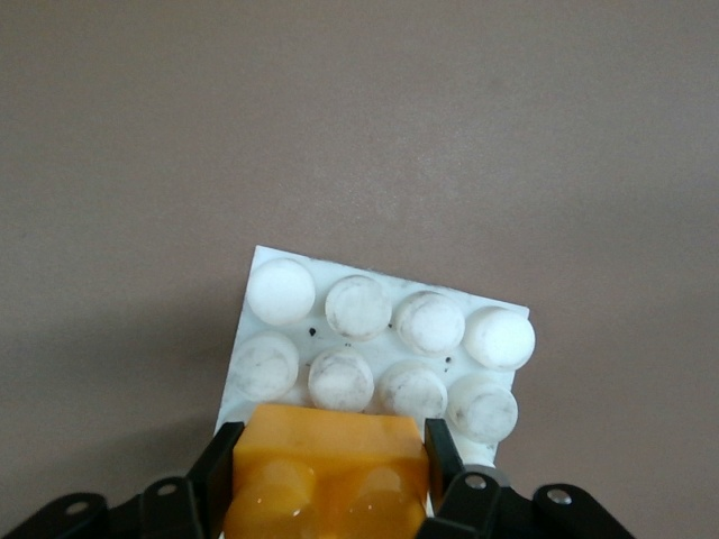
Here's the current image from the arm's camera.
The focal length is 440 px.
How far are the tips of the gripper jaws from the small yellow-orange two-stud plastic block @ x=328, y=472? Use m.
0.028 m.
